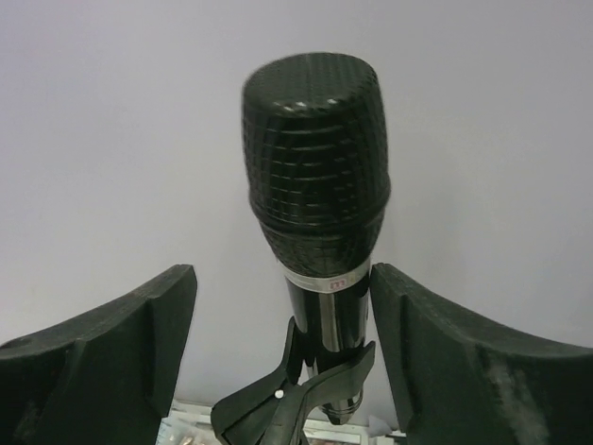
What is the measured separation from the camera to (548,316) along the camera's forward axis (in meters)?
0.31

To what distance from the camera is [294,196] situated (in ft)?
0.31

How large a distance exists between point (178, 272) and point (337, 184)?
0.07 meters

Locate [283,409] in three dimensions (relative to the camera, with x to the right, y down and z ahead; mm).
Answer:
(-5, 78, 154)

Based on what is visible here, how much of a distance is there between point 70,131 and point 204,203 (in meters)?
0.10

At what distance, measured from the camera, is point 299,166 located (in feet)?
0.30

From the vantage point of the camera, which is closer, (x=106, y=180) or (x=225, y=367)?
(x=106, y=180)

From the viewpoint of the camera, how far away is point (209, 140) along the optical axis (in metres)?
0.24

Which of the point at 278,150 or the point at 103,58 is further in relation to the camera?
the point at 103,58

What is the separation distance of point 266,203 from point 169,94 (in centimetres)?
15.7

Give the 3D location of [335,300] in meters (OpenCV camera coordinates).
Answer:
(0.014, 0.027, 0.130)

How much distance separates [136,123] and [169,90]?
3.4 centimetres

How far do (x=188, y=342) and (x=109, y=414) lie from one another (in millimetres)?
338

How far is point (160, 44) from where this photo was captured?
8.20 inches

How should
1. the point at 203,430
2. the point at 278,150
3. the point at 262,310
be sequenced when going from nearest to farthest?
1. the point at 278,150
2. the point at 262,310
3. the point at 203,430

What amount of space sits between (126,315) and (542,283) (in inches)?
11.94

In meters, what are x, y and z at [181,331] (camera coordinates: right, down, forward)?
(-0.041, 0.038, 0.131)

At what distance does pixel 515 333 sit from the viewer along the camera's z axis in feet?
0.26

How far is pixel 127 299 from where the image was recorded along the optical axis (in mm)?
104

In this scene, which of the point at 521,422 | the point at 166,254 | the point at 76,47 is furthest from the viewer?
the point at 166,254

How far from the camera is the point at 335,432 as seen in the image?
1.442ft

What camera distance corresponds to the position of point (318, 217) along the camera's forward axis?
0.327ft
